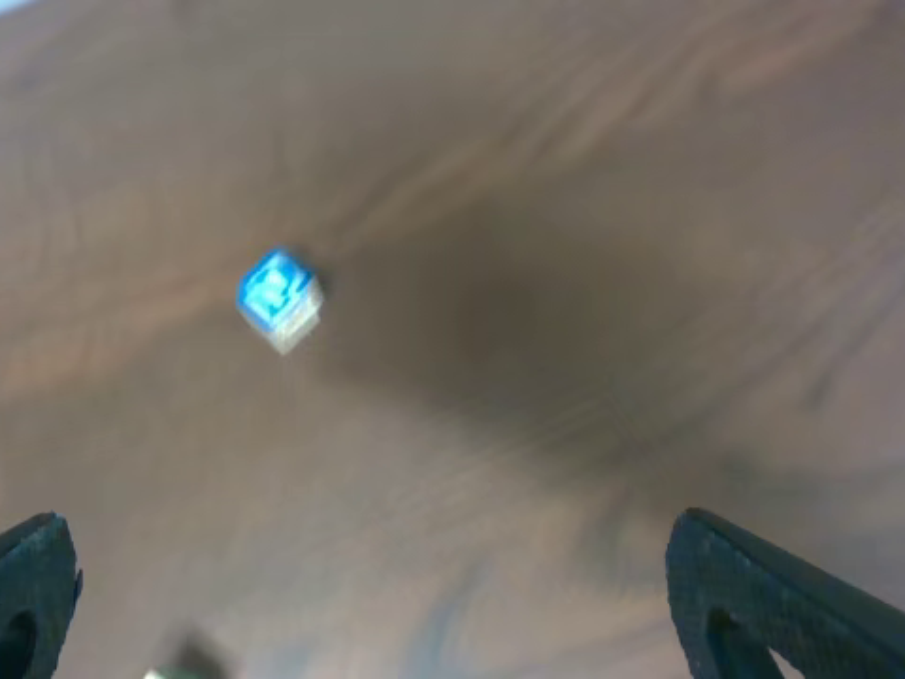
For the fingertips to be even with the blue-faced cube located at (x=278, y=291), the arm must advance 22 centimetres.
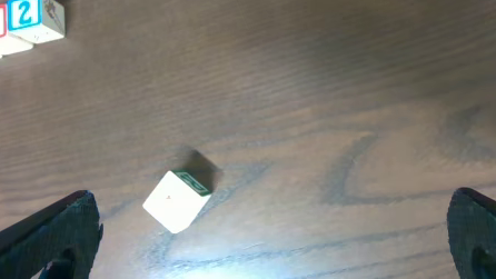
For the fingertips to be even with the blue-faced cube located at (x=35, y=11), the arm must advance 21 centimetres.
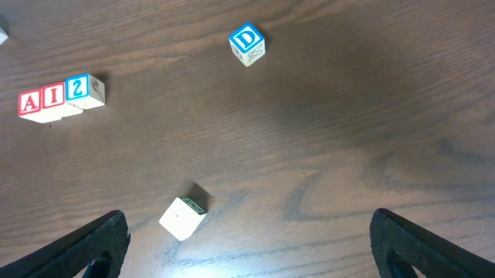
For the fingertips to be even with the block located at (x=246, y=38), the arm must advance 23 centimetres.
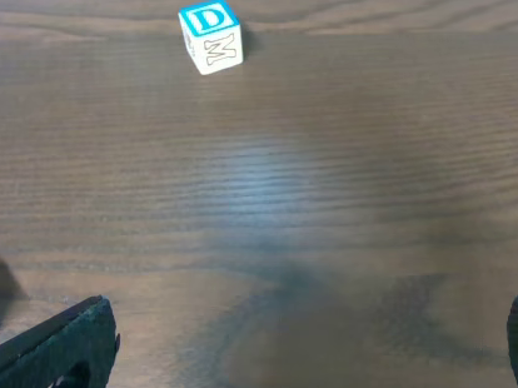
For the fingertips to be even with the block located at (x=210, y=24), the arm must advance 19 centimetres.
